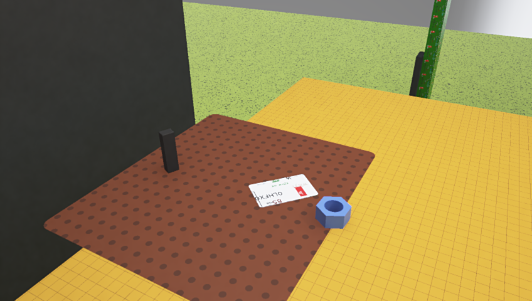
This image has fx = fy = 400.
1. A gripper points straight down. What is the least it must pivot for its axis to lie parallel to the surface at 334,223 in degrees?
0 degrees.
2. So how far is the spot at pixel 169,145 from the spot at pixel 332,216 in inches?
10.2 inches.
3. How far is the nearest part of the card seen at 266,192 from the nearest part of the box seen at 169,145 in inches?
4.6 inches.
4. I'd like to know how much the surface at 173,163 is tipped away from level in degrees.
90 degrees.
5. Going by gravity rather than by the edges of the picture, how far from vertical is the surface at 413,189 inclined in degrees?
90 degrees.
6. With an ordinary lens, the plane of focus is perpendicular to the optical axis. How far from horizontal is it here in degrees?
60 degrees.
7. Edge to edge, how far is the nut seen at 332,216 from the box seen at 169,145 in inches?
8.9 inches.
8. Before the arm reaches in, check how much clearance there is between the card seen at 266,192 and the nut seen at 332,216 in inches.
1.2 inches.
